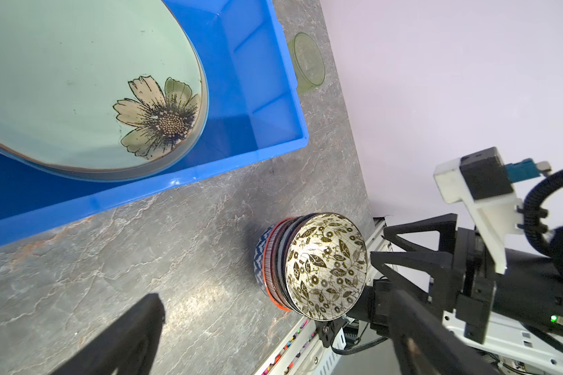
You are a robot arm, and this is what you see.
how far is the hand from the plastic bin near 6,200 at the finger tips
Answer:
231 mm from the fingertips.
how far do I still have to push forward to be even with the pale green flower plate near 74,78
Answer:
Approximately 155 mm.
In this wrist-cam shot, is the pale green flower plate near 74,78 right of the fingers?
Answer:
No.
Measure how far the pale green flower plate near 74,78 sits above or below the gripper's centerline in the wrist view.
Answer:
The pale green flower plate near 74,78 is 70 mm up.
